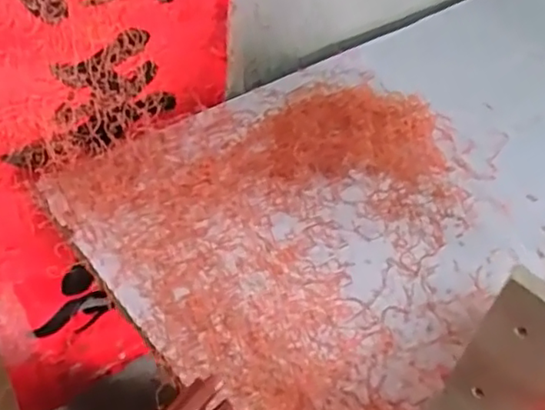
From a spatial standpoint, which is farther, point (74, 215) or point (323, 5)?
point (323, 5)

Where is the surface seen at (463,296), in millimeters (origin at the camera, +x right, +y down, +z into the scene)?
(157, 75, 487)

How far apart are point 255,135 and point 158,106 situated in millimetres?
105

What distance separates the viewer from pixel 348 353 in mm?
440

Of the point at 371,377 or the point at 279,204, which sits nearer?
the point at 371,377

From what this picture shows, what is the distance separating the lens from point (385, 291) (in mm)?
482

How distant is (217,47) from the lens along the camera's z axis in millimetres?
606

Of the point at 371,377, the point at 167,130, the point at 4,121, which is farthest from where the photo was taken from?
the point at 167,130

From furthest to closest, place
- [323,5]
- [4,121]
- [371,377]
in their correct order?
[323,5], [4,121], [371,377]

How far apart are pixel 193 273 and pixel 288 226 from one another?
9.8 cm

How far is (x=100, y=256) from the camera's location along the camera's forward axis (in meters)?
0.485

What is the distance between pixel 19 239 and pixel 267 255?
0.902 feet

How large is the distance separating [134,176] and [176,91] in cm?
11.8

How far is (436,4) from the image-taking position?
2.775ft

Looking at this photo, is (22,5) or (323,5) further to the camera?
(323,5)

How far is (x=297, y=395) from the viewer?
41.2cm

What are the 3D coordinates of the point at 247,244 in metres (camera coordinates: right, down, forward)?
(-0.022, 0.033, 0.503)

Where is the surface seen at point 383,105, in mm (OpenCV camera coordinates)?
(119, -106, 623)

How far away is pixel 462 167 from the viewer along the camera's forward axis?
596mm

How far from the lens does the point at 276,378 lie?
1.383 ft

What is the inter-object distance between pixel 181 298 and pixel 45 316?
309 millimetres

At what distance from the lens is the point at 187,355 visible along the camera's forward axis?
427 millimetres

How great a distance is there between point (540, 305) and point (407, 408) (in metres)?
0.132
